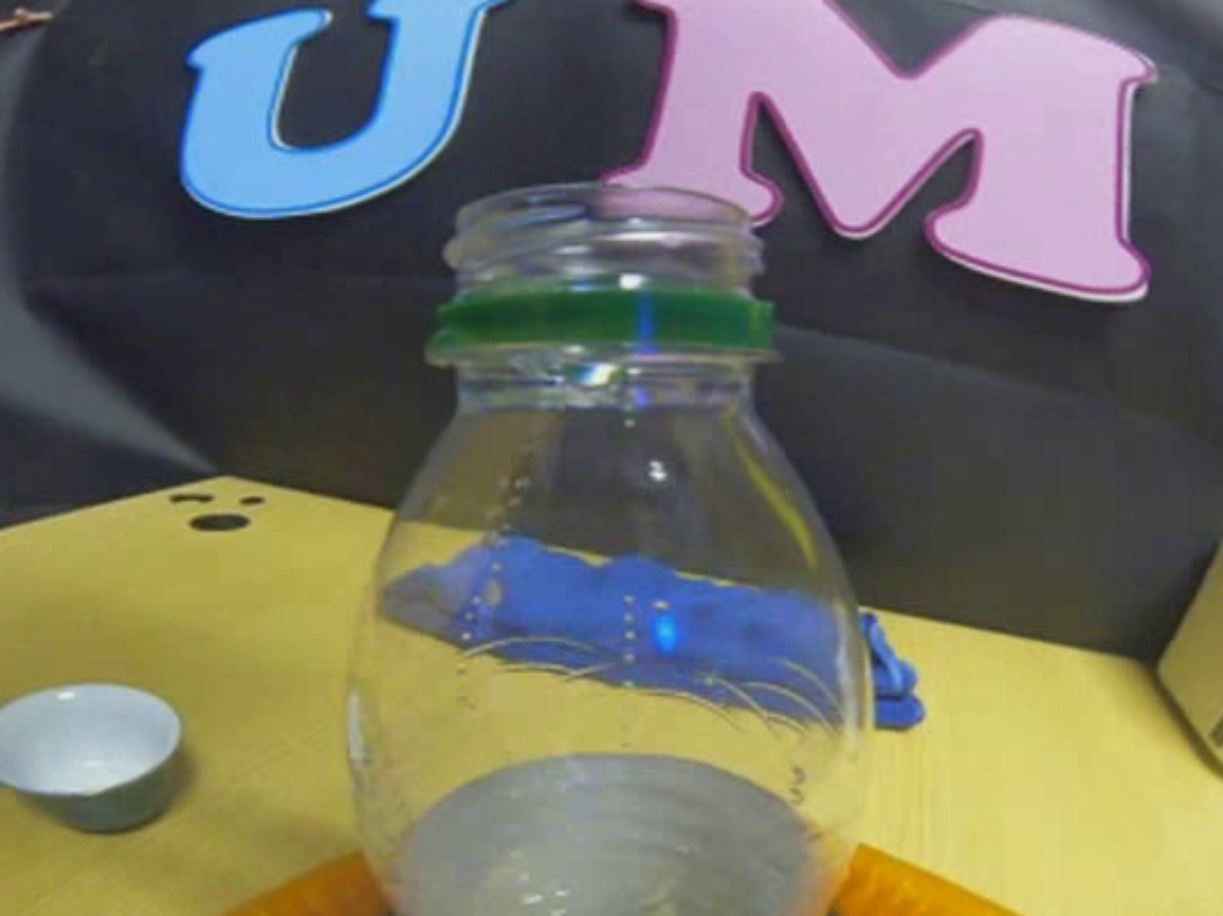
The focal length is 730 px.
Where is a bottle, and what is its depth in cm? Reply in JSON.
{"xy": [608, 660], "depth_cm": 7.3}
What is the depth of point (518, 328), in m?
0.07
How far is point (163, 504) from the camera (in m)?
0.66
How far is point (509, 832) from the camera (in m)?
0.08
